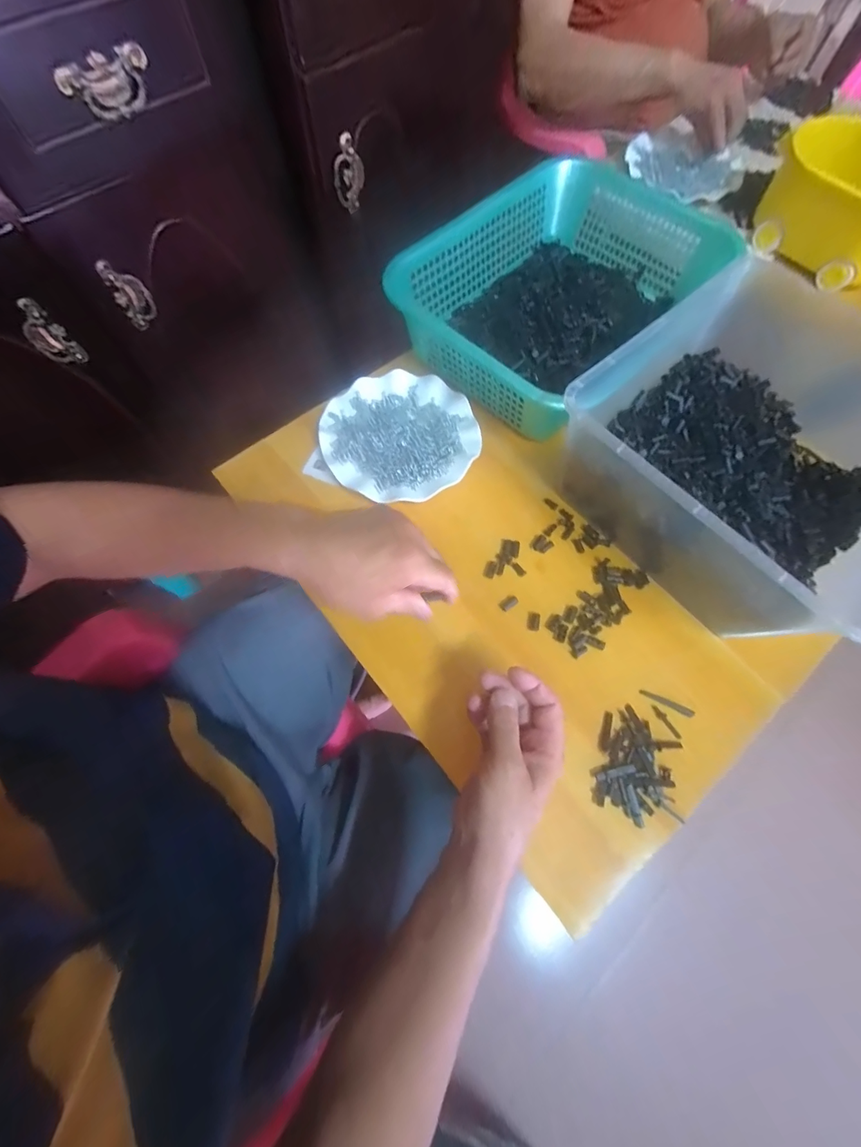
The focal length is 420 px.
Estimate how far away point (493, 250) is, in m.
0.503
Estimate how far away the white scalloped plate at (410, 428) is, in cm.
50.3
